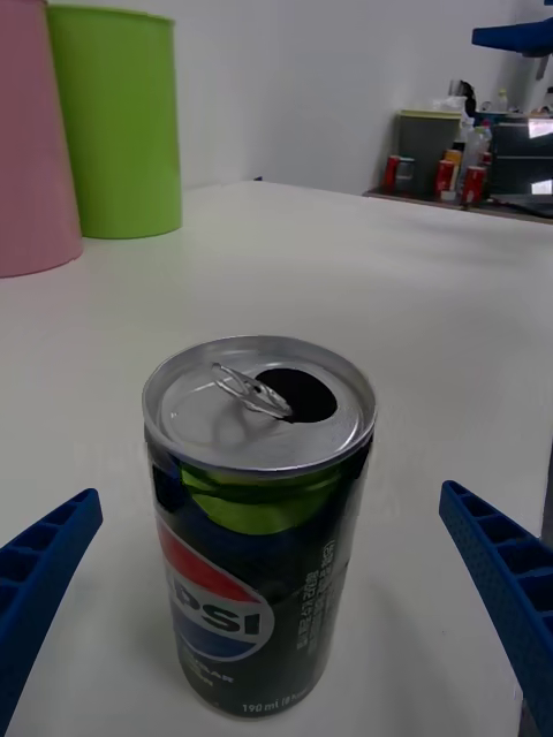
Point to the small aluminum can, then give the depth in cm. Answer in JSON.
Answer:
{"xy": [259, 523], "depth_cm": 9.1}

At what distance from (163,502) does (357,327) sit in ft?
0.947

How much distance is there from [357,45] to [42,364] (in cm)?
119.0

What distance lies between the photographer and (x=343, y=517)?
0.103 meters

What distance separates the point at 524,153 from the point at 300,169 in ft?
3.000

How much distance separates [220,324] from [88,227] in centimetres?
28.2

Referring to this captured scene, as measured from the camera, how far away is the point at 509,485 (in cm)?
22.3

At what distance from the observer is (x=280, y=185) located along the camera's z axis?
87.8cm

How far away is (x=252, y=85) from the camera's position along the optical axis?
83.9cm

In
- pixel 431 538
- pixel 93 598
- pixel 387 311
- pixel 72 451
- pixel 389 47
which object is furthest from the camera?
pixel 389 47

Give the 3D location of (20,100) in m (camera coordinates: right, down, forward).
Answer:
(-0.213, -0.226, 0.376)

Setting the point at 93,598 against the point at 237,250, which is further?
the point at 237,250

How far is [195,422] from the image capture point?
3.82 inches

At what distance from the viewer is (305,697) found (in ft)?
0.463

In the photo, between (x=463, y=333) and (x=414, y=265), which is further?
(x=414, y=265)

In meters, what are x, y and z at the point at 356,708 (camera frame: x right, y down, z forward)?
(0.025, 0.105, 0.139)

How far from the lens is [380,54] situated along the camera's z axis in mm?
1220

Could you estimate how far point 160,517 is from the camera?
0.344ft
